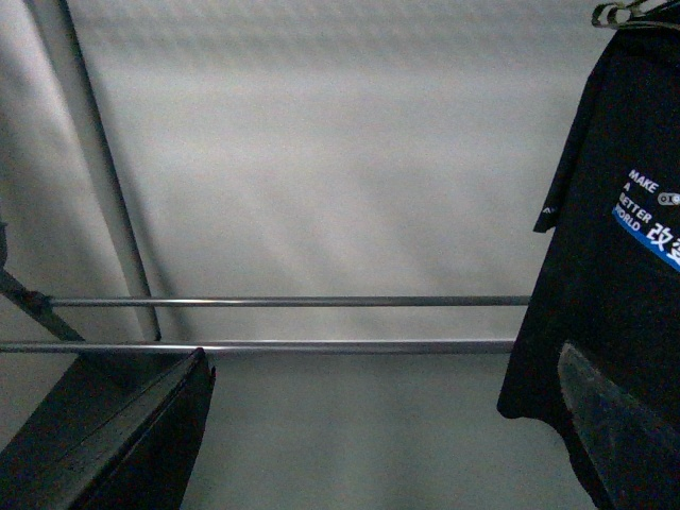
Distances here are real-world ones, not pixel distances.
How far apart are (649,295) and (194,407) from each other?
0.706m

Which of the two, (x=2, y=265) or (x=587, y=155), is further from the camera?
(x=2, y=265)

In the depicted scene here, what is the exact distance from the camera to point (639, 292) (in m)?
0.625

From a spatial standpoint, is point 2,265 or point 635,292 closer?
point 635,292

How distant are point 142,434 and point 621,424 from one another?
0.286ft

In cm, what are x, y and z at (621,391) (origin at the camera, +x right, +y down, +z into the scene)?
(5.3, 2.5, 7.9)

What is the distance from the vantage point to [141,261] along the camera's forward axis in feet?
5.205

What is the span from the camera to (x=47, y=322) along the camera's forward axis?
117.7 cm

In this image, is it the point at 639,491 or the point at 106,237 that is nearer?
the point at 639,491

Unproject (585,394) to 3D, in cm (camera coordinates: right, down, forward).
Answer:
(5.2, 2.9, 8.9)

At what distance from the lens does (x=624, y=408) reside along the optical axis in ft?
0.257

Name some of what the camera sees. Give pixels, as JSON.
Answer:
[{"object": "black T-shirt", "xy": [616, 299]}, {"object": "small wire hook", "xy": [627, 12]}]

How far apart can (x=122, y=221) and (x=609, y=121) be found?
1435 millimetres

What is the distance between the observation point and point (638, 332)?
2.092 ft

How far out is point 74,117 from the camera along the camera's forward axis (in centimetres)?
121.7

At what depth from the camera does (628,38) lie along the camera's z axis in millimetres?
569

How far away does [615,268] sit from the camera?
2.172 feet

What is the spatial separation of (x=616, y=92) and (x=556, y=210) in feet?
0.641
